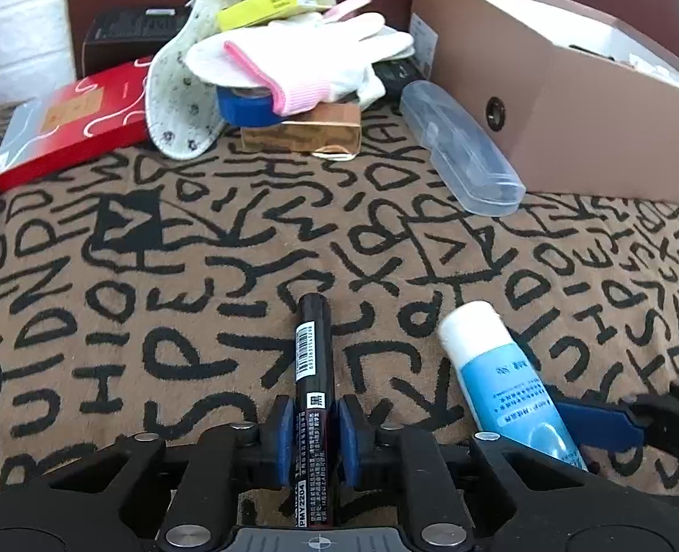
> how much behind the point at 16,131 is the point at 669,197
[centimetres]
roughly 6.2 centimetres
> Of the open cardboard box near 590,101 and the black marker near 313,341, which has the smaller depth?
the black marker
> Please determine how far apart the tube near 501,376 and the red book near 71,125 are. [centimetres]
roughly 31.4 centimetres
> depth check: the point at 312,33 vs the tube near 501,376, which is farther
the point at 312,33
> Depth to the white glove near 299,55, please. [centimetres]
roughly 27.2 centimetres
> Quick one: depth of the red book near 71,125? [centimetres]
roughly 25.9 centimetres
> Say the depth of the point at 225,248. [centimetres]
roughly 22.0 centimetres
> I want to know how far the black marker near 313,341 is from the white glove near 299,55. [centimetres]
roughly 20.7 centimetres
